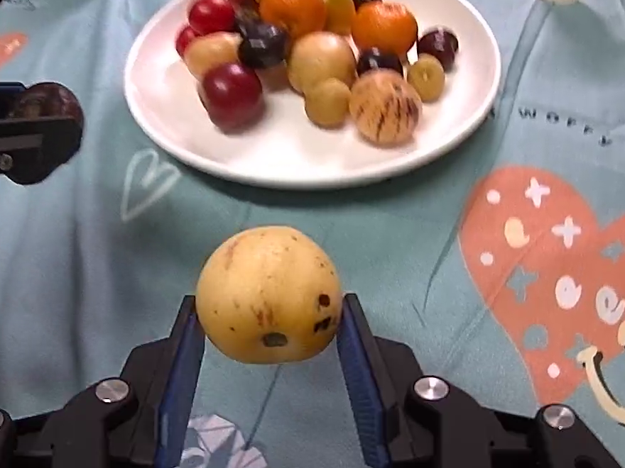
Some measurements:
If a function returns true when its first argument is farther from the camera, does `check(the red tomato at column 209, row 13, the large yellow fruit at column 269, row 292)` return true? Yes.
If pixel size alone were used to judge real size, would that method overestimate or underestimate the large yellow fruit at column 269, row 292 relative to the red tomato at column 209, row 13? Overestimate.
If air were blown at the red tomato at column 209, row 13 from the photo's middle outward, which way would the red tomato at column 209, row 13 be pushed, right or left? Left.
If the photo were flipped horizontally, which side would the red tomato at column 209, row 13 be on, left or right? Right.
